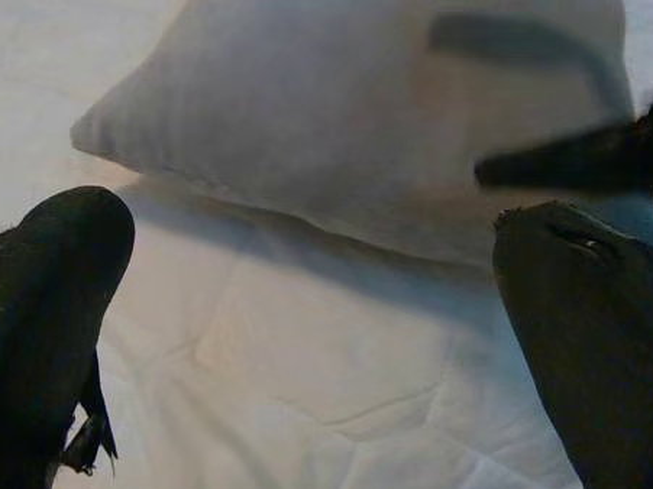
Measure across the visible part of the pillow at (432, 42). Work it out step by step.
Actual span ≈ 20.5 cm
Endpoints: (165, 35), (621, 48)
Span in pixels = sqrt((621 - 165)^2 + (48 - 35)^2) = 456 px
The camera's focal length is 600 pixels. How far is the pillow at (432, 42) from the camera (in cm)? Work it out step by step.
Distance from the camera = focal length * actual span / span in pixels = 600 * 20.5 / 456 = 27.0 cm
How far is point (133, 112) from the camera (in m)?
0.29
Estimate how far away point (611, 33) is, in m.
0.25
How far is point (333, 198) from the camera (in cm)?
25.3
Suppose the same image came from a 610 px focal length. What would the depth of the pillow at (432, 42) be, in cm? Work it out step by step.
Distance from the camera = focal length * actual span / span in pixels = 610 * 20.5 / 456 = 27.4 cm
